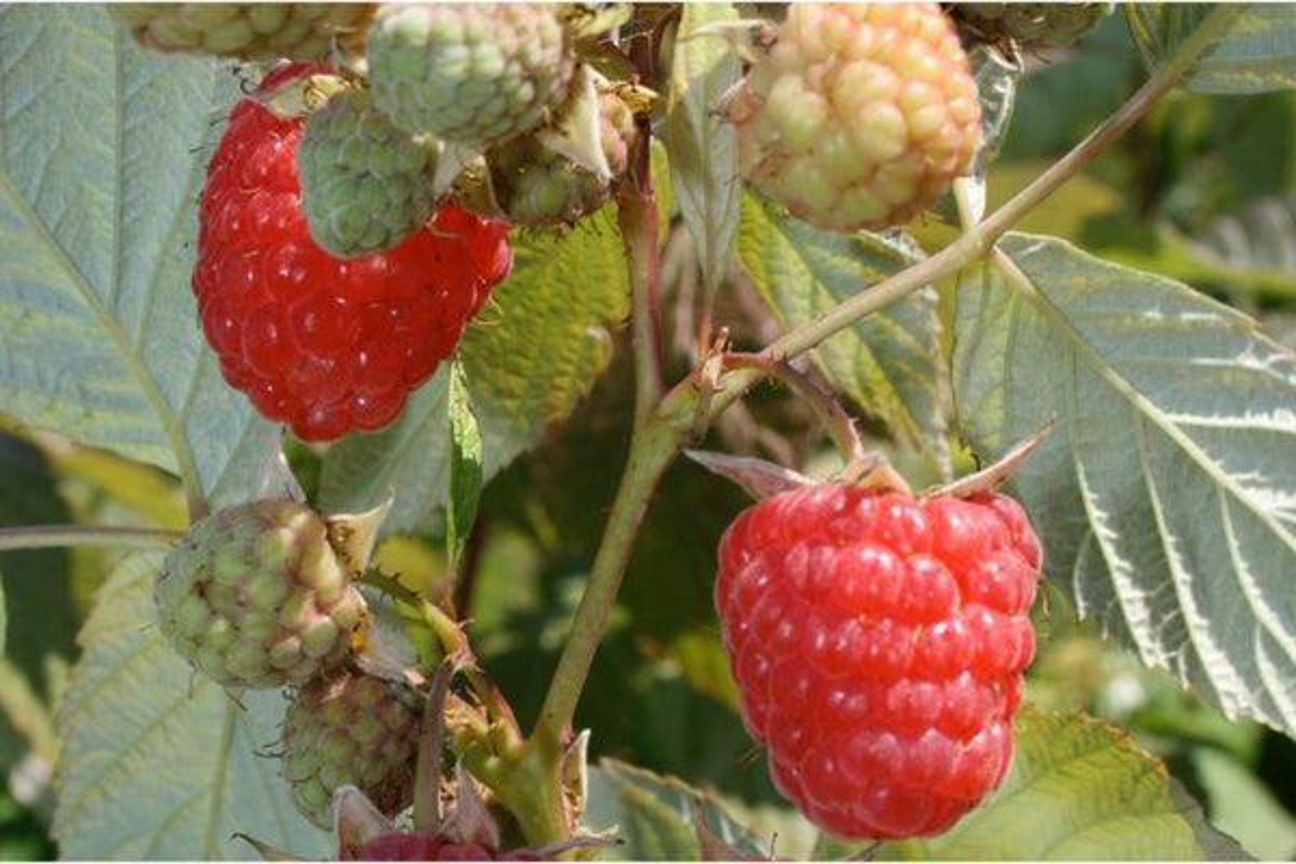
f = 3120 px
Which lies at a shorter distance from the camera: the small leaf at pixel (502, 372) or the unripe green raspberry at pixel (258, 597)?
unripe green raspberry
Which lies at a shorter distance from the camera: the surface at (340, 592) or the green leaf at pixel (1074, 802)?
surface at (340, 592)
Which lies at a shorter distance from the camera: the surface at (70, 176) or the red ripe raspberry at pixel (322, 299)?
red ripe raspberry at pixel (322, 299)
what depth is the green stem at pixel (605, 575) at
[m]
0.189
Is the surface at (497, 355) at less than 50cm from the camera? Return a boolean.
True
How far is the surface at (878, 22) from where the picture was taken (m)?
0.174
